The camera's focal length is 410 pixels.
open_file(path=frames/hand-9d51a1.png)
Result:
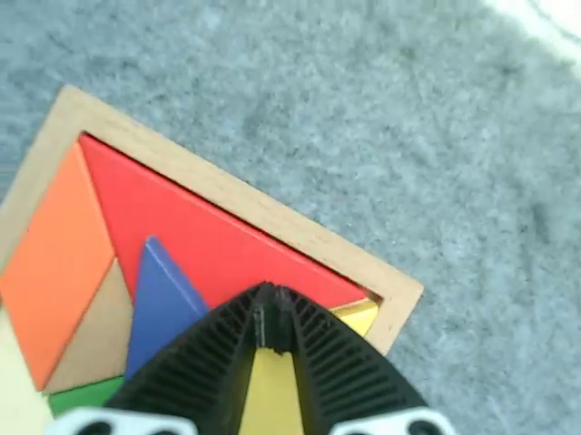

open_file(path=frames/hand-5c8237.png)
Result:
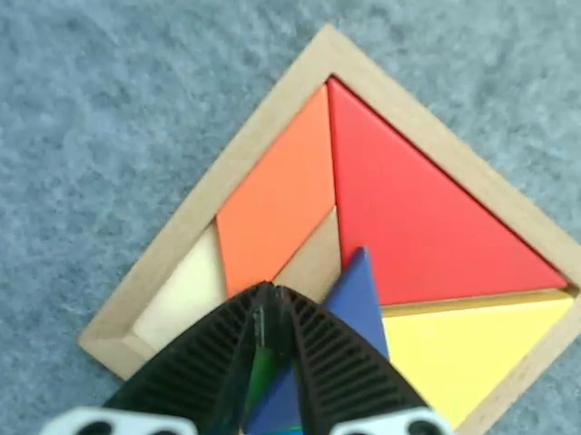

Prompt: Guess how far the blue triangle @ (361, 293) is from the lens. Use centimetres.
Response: 12

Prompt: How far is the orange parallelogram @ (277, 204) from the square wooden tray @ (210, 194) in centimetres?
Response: 2

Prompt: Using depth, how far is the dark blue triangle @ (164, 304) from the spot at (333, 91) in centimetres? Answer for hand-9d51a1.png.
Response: 8

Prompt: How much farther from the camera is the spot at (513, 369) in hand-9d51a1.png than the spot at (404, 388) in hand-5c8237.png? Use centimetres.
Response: 5

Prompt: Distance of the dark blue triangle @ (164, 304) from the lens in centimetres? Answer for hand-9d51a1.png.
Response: 11

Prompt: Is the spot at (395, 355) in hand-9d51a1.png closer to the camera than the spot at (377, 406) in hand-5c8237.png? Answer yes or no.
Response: No.

